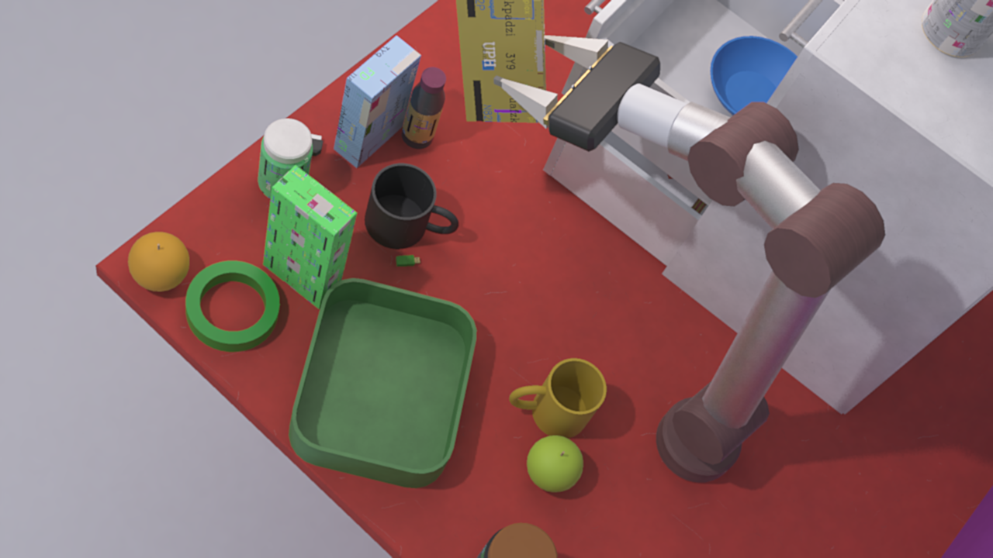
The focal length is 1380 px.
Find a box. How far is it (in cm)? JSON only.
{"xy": [376, 101], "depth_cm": 162.0}
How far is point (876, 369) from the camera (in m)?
1.616
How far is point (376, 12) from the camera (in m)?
2.797
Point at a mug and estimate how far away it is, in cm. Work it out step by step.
Location: (406, 201)
Edge pixels: (392, 164), (417, 241)
Size in the image = √((417 − 392)² + (241 − 164)²) = 81 px
Real size ≈ 9.9 cm
Depth = focal length × real size / size in the image = 1380 × 9.9 / 81 = 168.7 cm
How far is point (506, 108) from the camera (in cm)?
153.3
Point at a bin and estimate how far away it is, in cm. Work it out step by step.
Location: (383, 384)
Edge pixels: (361, 476), (407, 291)
Size in the image = √((407 − 361)² + (476 − 291)²) = 191 px
Real size ≈ 22.7 cm
Depth = focal length × real size / size in the image = 1380 × 22.7 / 191 = 164.0 cm
